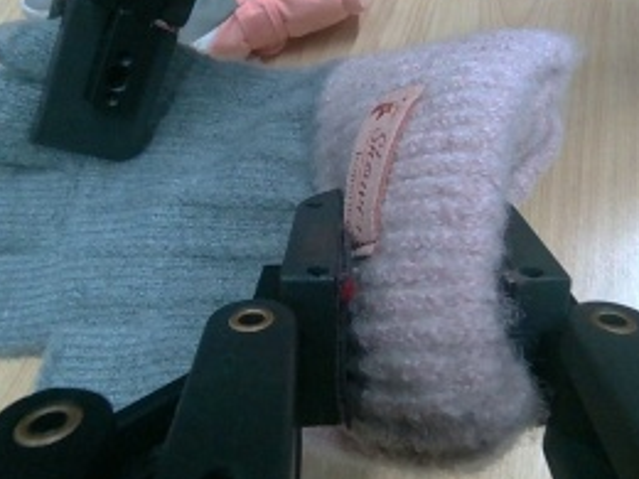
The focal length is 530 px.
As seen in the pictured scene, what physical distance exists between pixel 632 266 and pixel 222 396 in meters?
0.193

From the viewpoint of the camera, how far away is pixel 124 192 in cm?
13.9

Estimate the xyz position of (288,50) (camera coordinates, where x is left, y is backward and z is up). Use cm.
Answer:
(1.7, -29.8, 10.7)

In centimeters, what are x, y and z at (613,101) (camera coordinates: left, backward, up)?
(-13.5, -23.4, 6.3)

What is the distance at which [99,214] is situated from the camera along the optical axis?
0.449ft

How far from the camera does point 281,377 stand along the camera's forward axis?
6.3 cm

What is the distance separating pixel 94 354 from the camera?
0.388ft

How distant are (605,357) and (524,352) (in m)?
0.013

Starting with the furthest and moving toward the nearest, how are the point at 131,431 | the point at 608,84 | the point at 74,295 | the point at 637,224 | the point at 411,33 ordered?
1. the point at 411,33
2. the point at 608,84
3. the point at 637,224
4. the point at 74,295
5. the point at 131,431

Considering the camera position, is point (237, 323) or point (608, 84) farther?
point (608, 84)

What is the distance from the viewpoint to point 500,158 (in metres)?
0.085

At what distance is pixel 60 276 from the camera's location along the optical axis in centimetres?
13.1

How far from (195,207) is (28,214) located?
4.4 centimetres

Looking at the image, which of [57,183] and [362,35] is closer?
[57,183]

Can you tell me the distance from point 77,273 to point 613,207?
198 millimetres

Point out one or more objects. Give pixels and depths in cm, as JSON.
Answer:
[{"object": "grey glove", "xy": [136, 219], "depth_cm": 13.3}]

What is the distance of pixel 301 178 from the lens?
0.130m

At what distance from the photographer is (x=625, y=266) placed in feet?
0.659
